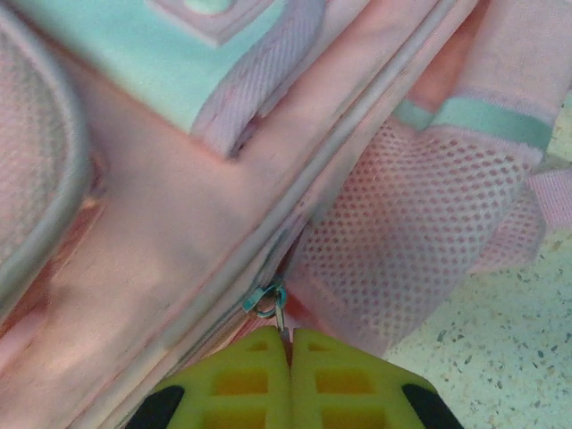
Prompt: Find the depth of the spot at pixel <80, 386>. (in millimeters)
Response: About 89 mm

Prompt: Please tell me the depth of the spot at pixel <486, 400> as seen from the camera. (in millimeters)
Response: About 157 mm

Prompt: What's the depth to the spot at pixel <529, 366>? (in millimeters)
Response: About 160 mm

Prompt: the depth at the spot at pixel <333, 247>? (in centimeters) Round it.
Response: About 11 cm

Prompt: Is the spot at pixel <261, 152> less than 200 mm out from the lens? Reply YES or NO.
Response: YES

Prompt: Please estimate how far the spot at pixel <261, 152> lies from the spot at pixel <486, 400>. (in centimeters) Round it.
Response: About 15 cm

